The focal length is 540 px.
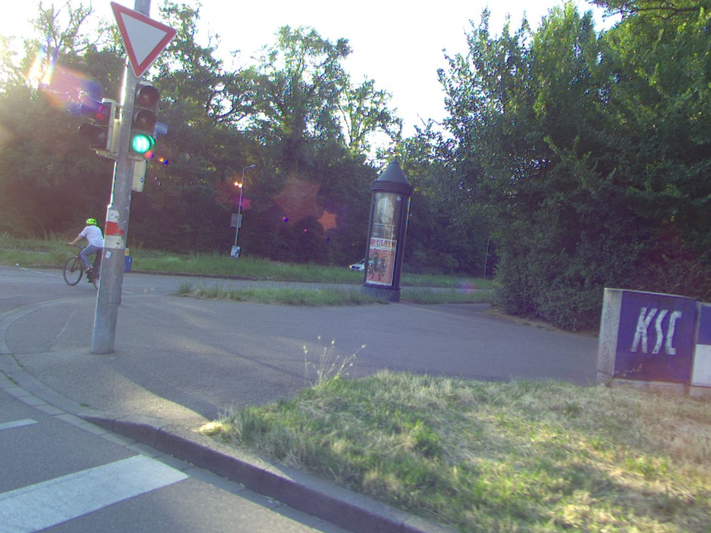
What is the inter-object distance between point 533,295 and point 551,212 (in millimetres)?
2694

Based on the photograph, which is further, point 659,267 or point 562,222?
point 562,222

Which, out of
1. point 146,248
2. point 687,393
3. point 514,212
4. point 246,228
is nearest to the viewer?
point 687,393

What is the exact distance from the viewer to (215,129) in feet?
149

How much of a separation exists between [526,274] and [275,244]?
37376mm

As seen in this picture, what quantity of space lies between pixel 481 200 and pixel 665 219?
211 inches

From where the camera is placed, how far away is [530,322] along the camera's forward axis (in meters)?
16.7

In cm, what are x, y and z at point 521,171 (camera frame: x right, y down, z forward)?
(566, -314, 1826)

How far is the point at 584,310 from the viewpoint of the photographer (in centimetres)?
1440

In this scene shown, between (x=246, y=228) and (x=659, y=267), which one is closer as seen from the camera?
(x=659, y=267)

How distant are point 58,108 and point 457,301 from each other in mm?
25447

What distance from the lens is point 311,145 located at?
160 ft

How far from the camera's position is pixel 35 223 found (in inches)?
1470

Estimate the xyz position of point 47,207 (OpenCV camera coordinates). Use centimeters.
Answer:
(-2168, -405, 3866)

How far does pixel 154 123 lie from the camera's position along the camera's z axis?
645 centimetres

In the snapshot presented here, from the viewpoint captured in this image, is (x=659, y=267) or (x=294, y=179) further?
(x=294, y=179)

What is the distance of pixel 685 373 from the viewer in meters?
7.09

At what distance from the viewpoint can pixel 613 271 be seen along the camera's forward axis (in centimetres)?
1415

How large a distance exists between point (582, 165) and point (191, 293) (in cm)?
1056

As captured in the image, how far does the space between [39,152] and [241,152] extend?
15.5m

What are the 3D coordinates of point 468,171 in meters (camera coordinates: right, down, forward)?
(3.92, -3.15, 18.51)

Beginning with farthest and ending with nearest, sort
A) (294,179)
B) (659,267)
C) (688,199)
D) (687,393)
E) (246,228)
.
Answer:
(294,179) → (246,228) → (659,267) → (688,199) → (687,393)

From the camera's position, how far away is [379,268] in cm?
2052
